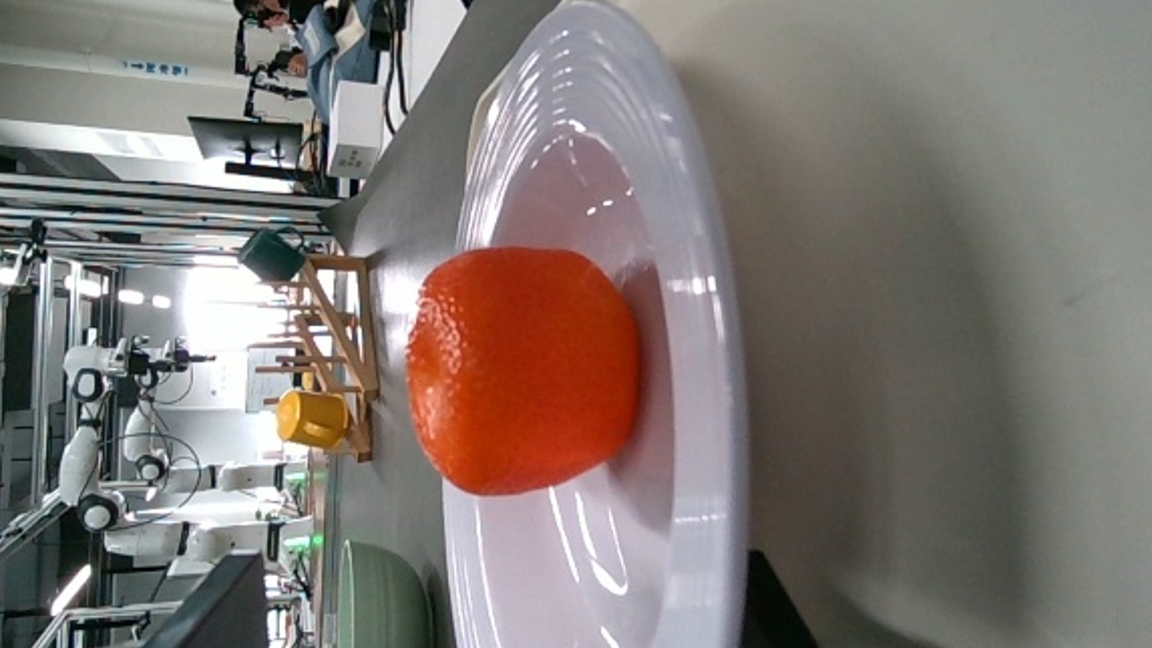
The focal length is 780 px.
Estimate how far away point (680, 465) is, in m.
0.123
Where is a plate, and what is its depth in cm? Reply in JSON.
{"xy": [594, 584], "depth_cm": 22.9}
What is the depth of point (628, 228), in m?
0.216
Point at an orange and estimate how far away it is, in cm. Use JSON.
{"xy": [521, 341], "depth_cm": 19.2}
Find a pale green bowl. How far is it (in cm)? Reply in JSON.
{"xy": [382, 608], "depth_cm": 50.3}
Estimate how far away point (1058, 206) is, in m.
0.104
